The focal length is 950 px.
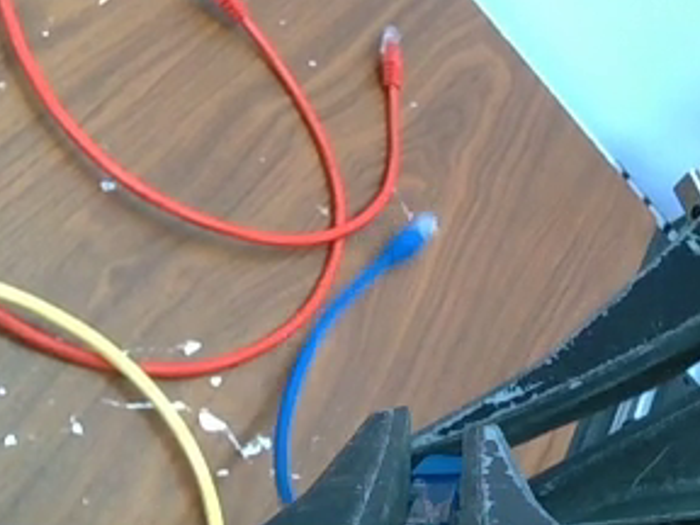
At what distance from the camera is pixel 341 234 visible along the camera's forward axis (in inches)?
20.33

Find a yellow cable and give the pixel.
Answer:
[52, 314]

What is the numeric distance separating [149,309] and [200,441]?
0.063 m

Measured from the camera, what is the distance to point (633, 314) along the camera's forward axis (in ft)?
0.503

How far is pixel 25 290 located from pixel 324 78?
23.9cm

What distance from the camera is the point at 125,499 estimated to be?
0.392m

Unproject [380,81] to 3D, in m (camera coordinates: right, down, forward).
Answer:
(0.021, -0.115, 0.607)

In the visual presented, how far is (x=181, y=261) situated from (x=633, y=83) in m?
0.455

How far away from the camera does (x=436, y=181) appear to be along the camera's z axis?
0.598 m

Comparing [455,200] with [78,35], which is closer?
[78,35]

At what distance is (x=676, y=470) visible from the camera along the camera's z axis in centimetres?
14.8

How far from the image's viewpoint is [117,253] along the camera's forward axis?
0.440 metres

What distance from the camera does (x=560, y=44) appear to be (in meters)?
0.768

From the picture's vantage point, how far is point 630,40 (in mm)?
738

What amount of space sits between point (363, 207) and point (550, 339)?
0.152 m

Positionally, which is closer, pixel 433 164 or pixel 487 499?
pixel 487 499

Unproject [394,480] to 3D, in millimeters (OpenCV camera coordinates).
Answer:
(6, 28, 123)

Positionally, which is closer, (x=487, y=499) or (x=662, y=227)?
(x=487, y=499)
